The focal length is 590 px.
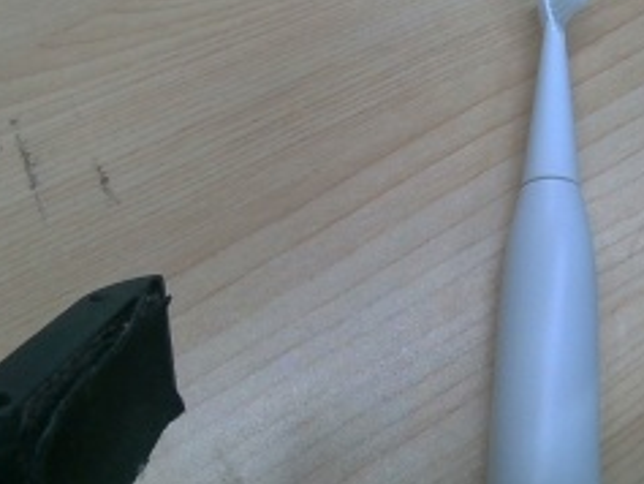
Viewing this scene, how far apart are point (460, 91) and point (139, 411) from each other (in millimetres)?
145

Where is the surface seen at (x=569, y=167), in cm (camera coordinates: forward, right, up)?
(15.4, 6.6, 2.0)

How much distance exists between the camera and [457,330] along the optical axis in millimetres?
159

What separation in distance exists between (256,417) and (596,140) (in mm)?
130

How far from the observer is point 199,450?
15.6 centimetres

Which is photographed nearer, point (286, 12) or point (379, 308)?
point (379, 308)

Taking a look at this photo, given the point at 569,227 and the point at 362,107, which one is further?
the point at 362,107

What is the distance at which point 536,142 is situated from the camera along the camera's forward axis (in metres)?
0.16

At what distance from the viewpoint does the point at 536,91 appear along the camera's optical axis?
169 millimetres

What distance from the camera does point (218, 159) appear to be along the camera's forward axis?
19.0 centimetres

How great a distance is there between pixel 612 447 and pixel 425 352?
5.3cm

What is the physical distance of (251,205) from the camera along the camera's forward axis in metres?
0.18

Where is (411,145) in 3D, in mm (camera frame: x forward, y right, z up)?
(183, 28, 30)

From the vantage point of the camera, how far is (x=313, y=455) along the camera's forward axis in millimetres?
151

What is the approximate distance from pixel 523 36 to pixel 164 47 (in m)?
0.12

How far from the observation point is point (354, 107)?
0.19 m

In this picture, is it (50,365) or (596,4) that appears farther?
(596,4)
